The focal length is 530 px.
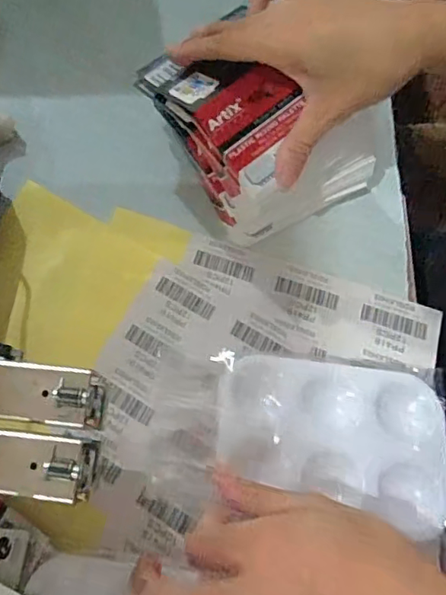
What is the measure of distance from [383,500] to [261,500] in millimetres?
72

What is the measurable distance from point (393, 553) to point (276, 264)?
0.603 feet

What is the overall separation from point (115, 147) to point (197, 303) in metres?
0.140

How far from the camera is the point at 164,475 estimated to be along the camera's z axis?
0.349 metres

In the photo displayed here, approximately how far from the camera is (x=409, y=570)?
27.0 cm

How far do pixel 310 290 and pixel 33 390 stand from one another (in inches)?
8.31

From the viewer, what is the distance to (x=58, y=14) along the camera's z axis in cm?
42.9

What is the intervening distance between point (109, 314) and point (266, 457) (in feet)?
0.441

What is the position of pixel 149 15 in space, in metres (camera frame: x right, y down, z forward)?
(-0.066, -0.253, 0.436)

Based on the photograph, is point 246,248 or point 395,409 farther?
point 246,248

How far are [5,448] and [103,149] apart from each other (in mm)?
244

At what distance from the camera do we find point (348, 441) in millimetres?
329

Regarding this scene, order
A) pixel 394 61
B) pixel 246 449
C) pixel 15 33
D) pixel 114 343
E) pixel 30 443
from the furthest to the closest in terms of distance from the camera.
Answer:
pixel 15 33, pixel 114 343, pixel 246 449, pixel 394 61, pixel 30 443

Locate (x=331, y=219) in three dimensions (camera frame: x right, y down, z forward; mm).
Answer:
(77, -62, 404)

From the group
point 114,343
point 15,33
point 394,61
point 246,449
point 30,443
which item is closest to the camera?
point 30,443

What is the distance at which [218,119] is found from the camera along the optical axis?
0.320 meters

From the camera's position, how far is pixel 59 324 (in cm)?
35.8

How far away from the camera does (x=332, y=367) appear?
0.339 meters

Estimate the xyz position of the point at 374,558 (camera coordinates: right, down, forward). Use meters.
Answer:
(0.064, 0.112, 0.270)

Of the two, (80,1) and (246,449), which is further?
(80,1)

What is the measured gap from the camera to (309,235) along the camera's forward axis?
0.398 m

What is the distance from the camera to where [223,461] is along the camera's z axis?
0.321 m

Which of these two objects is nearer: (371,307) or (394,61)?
(394,61)
